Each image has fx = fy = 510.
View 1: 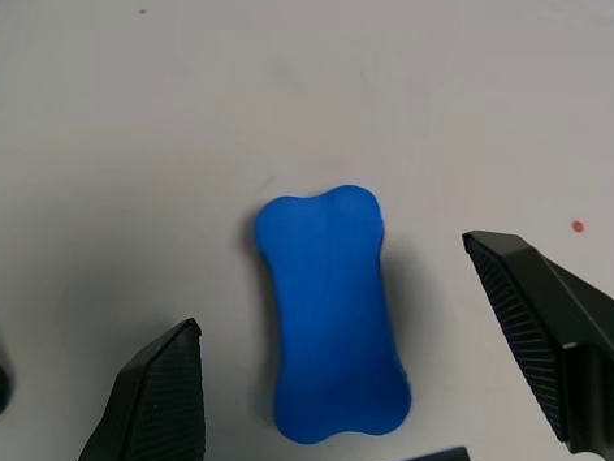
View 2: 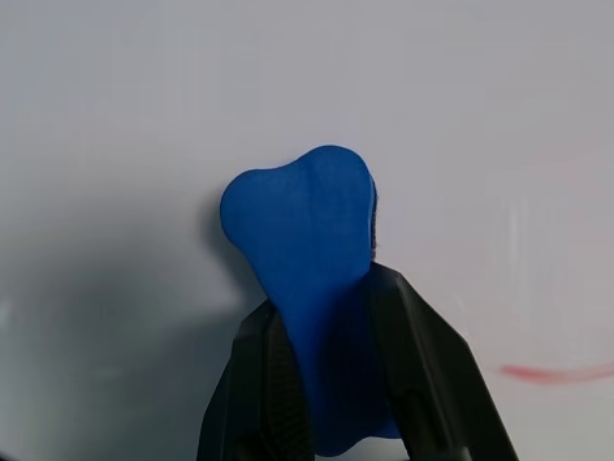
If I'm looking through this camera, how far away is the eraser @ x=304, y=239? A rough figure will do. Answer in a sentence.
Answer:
The distance from the camera to the eraser @ x=304, y=239 is 13 centimeters.
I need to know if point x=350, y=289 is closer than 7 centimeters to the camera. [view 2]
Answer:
Nope
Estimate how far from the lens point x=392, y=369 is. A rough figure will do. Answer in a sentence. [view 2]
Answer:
Point x=392, y=369 has a depth from the camera of 9 centimeters.
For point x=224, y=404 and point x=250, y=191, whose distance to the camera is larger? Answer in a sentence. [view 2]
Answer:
Out of point x=224, y=404 and point x=250, y=191, the one further from the camera is point x=250, y=191.
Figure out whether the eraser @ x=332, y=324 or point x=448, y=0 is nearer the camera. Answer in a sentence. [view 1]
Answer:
Between point x=448, y=0 and the eraser @ x=332, y=324, the one closer to the camera is the eraser @ x=332, y=324.
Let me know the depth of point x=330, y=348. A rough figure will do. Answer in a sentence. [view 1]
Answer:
Point x=330, y=348 lies at roughly 14 centimeters from the camera.
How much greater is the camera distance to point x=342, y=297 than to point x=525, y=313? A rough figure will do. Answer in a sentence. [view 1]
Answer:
Point x=342, y=297 sits deeper in the scene than point x=525, y=313, by 5 centimeters.
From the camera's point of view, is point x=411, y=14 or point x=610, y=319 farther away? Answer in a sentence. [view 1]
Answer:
Between point x=411, y=14 and point x=610, y=319, the one that lies farther from the camera is point x=411, y=14.
